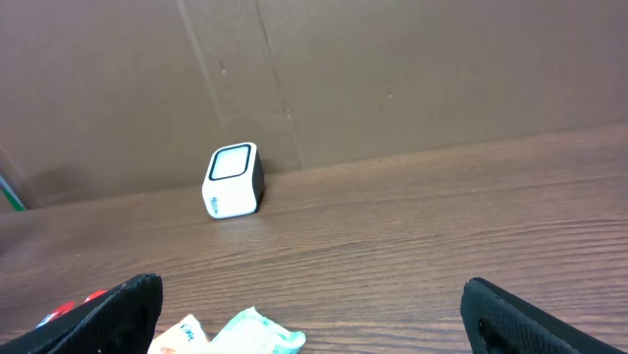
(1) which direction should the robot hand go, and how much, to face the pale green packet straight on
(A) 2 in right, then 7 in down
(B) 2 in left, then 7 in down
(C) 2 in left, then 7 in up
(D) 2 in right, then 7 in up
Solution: B
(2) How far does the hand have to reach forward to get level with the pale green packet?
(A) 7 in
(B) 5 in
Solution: B
